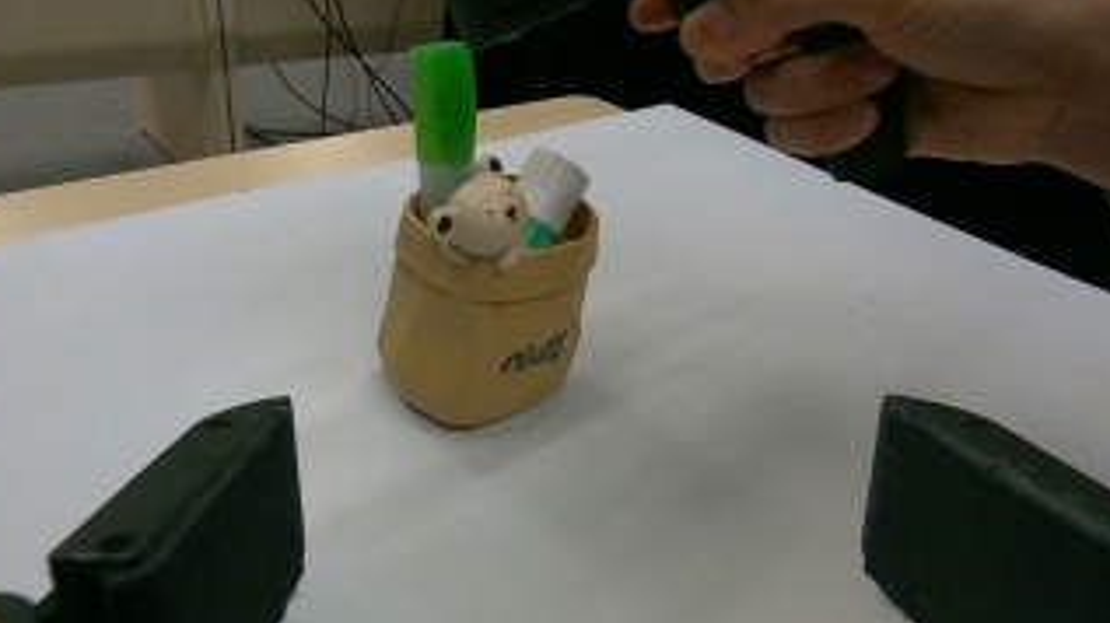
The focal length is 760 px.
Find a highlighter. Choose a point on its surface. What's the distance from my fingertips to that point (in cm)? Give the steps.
Where the fingertips would meet: at (589, 436), depth ≈ 11.4 cm
Highlighter: at (446, 99), depth ≈ 26.9 cm
Forward = object depth − fingertip depth = 26.9 − 11.4 = 15.5 cm
Right of the fingertips ≈ -3.7 cm
Down from the fingertips ≈ -10.9 cm
Distance = √(forward² + right² + down²) = √(15.5² + (-3.7)² + (-10.9)²) = 19.3 cm
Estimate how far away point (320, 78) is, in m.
1.970
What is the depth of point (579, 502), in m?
0.282
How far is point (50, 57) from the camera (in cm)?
139.0
